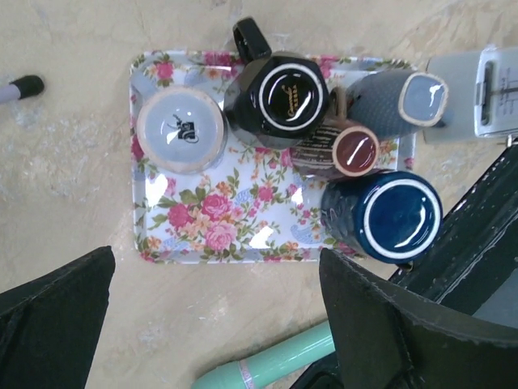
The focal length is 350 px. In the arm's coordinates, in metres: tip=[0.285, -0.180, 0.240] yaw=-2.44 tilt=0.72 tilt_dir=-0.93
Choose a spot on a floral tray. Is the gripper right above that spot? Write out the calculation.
Floral tray: pixel (233, 214)
Spot straight below the gripper: (214, 193)
Error right in the picture: about 0.020 m
Error up in the picture: about -0.022 m
Picture right, in the arm's axes = (cos(yaw), sin(yaw)) = (cos(-2.44), sin(-2.44)) = (-0.764, -0.645)
Picture up, in the arm's axes = (-sin(yaw), cos(yaw)) = (0.645, -0.764)
Move = error right * picture right + error up * picture up = 0.020 * (-0.764, -0.645) + (-0.022) * (0.645, -0.764) = (-0.029, 0.004) m
Goal = tip + move = (0.285, -0.180) + (-0.029, 0.004) = (0.256, -0.176) m
Length of the move = sqrt((-0.029)^2 + 0.004^2) = 0.029 m
Lined up (within 0.02 m)? 0.029 >= 0.02, so no
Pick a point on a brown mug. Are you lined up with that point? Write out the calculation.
Brown mug: pixel (336, 156)
Spot straight below the gripper: (214, 193)
Error right in the picture: about 0.101 m
Error up in the picture: about 0.042 m
Picture right, in the arm's axes = (cos(yaw), sin(yaw)) = (cos(-2.44), sin(-2.44)) = (-0.764, -0.645)
Picture up, in the arm's axes = (-sin(yaw), cos(yaw)) = (0.645, -0.764)
Move = error right * picture right + error up * picture up = 0.101 * (-0.764, -0.645) + 0.042 * (0.645, -0.764) = (-0.050, -0.097) m
Goal = tip + move = (0.285, -0.180) + (-0.050, -0.097) = (0.235, -0.277) m
Length of the move = sqrt((-0.050)^2 + (-0.097)^2) = 0.109 m
Lined up (within 0.02 m)? 0.109 >= 0.02, so no
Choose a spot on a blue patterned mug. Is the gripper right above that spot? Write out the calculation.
Blue patterned mug: pixel (397, 96)
Spot straight below the gripper: (214, 193)
Error right in the picture: about 0.150 m
Error up in the picture: about 0.091 m
Picture right, in the arm's axes = (cos(yaw), sin(yaw)) = (cos(-2.44), sin(-2.44)) = (-0.764, -0.645)
Picture up, in the arm's axes = (-sin(yaw), cos(yaw)) = (0.645, -0.764)
Move = error right * picture right + error up * picture up = 0.150 * (-0.764, -0.645) + 0.091 * (0.645, -0.764) = (-0.056, -0.166) m
Goal = tip + move = (0.285, -0.180) + (-0.056, -0.166) = (0.229, -0.346) m
Length of the move = sqrt((-0.056)^2 + (-0.166)^2) = 0.175 m
Lined up (within 0.02 m)? 0.175 >= 0.02, so no
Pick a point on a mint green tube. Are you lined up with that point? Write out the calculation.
Mint green tube: pixel (250, 373)
Spot straight below the gripper: (214, 193)
Error right in the picture: about 0.039 m
Error up in the picture: about -0.193 m
Picture right, in the arm's axes = (cos(yaw), sin(yaw)) = (cos(-2.44), sin(-2.44)) = (-0.764, -0.645)
Picture up, in the arm's axes = (-sin(yaw), cos(yaw)) = (0.645, -0.764)
Move = error right * picture right + error up * picture up = 0.039 * (-0.764, -0.645) + (-0.193) * (0.645, -0.764) = (-0.154, 0.122) m
Goal = tip + move = (0.285, -0.180) + (-0.154, 0.122) = (0.131, -0.058) m
Length of the move = sqrt((-0.154)^2 + 0.122^2) = 0.196 m
Lined up (within 0.02 m)? 0.196 >= 0.02, so no
